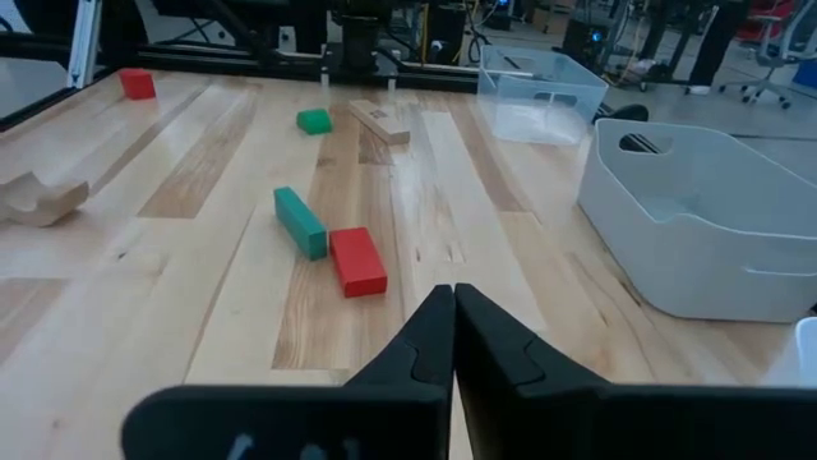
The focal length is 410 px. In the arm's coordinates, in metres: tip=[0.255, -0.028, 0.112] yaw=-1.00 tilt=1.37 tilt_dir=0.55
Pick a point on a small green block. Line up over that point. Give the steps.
Small green block: pixel (313, 119)
Spot straight below the gripper: below the image
Offset right in the image ≈ -0.123 m
Offset up in the image ≈ 0.413 m
Image right, in the arm's axes = (cos(yaw), sin(yaw)) = (cos(-1.00), sin(-1.00)) = (0.540, -0.841)
Image up, in the arm's axes = (-sin(yaw), cos(yaw)) = (0.841, 0.540)
Move = offset right · image right + offset up · image up = -0.123 · (0.540, -0.841) + 0.413 · (0.841, 0.540) = (0.281, 0.326) m
New position = tip + move = (0.255, -0.028) + (0.281, 0.326) = (0.536, 0.298) m
Distance to move = √(0.281² + 0.326²) = 0.430 m
Lined up to begin with (within 0.02 m)? 0.430 ≥ 0.02, so no
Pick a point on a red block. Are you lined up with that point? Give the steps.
Red block: pixel (359, 266)
Spot straight below the gripper: below the image
Offset right in the image ≈ -0.038 m
Offset up in the image ≈ 0.149 m
Image right, in the arm's axes = (cos(yaw), sin(yaw)) = (cos(-1.00), sin(-1.00)) = (0.540, -0.841)
Image up, in the arm's axes = (-sin(yaw), cos(yaw)) = (0.841, 0.540)
Move = offset right · image right + offset up · image up = -0.038 · (0.540, -0.841) + 0.149 · (0.841, 0.540) = (0.105, 0.112) m
New position = tip + move = (0.255, -0.028) + (0.105, 0.112) = (0.360, 0.084) m
Distance to move = √(0.105² + 0.112²) = 0.154 m
Lined up (within 0.02 m)? 0.154 ≥ 0.02, so no
